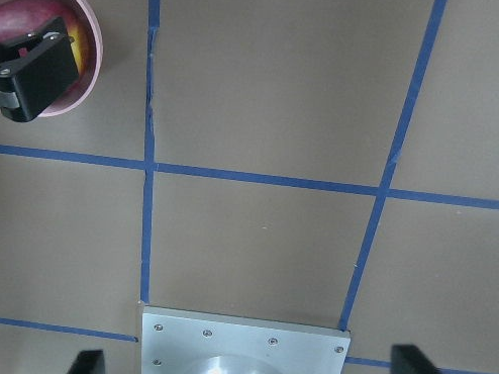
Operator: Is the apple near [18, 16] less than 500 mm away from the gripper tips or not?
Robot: yep
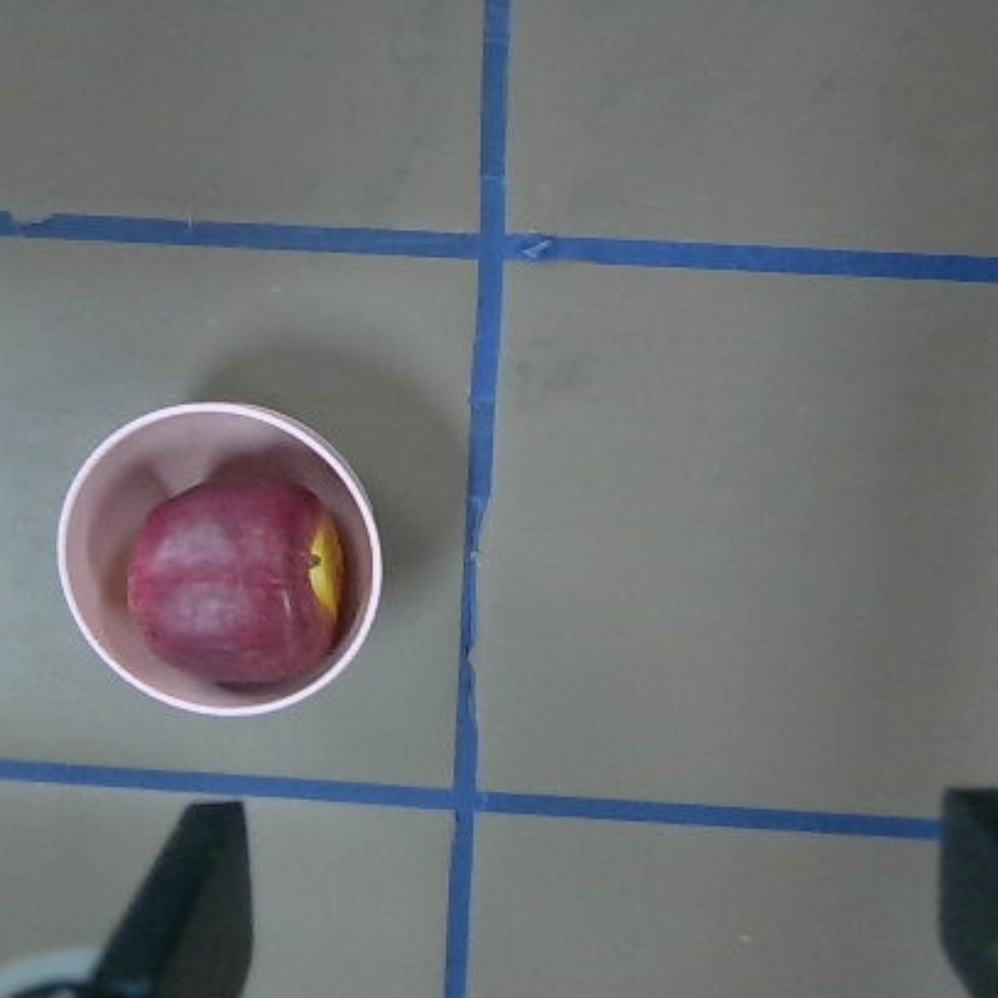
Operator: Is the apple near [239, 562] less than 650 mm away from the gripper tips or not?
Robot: yep
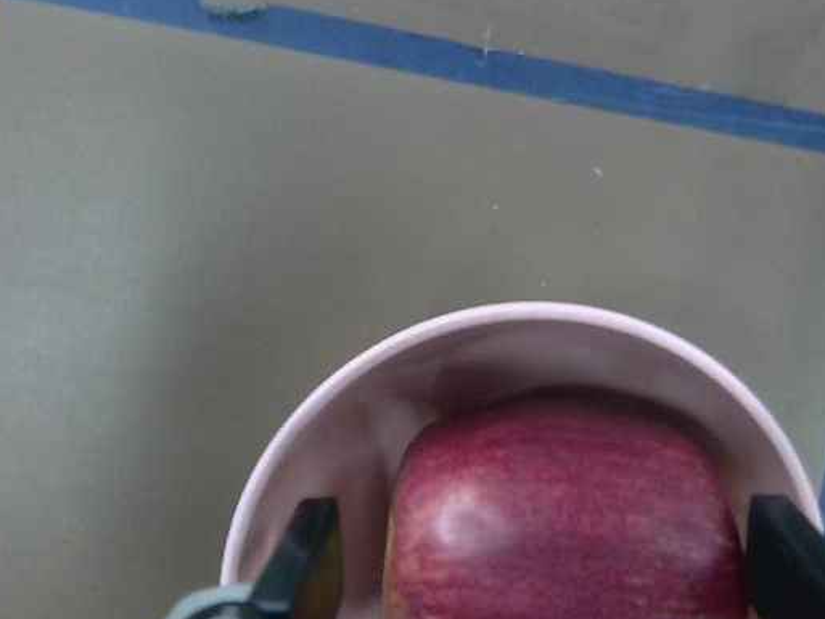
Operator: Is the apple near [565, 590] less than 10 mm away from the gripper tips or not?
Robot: nope
